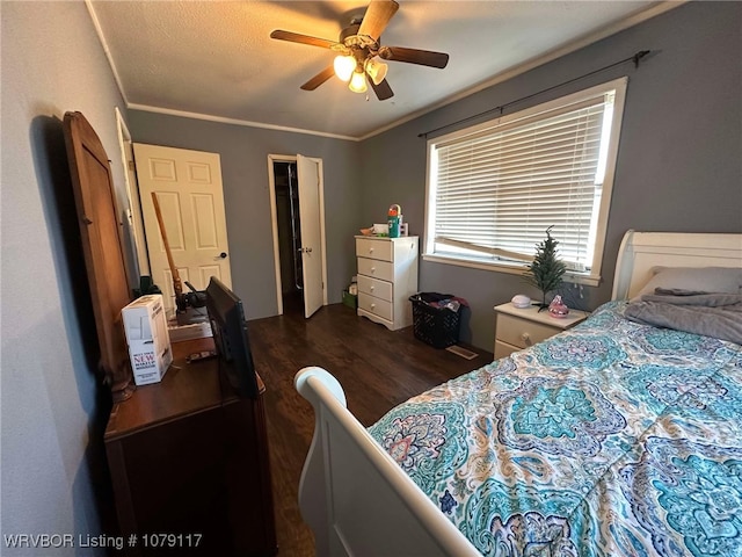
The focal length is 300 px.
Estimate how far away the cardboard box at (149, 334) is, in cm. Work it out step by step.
Endpoints: (141, 296), (156, 383)
Physical size ≈ 30.8 cm
Size in the image = sqrt((156 - 141)^2 + (383 - 296)^2) = 88 px
Depth = focal length * physical size / size in the image = 300 * 30.8 / 88 = 105.0 cm
